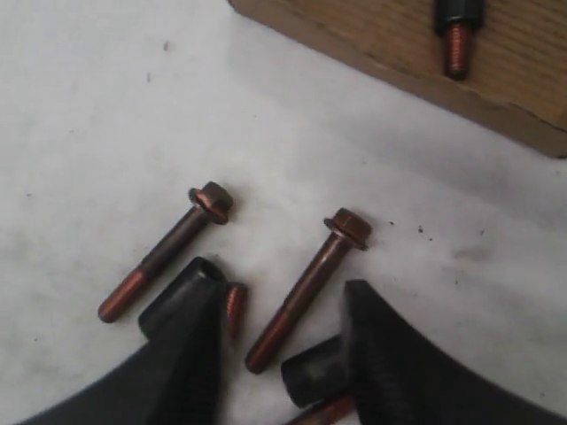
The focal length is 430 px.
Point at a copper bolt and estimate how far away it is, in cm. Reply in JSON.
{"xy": [306, 289], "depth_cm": 17.0}
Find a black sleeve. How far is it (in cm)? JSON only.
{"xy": [317, 375], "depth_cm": 16.0}
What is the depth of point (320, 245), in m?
0.179
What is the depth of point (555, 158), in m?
0.168
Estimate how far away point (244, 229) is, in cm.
18.5
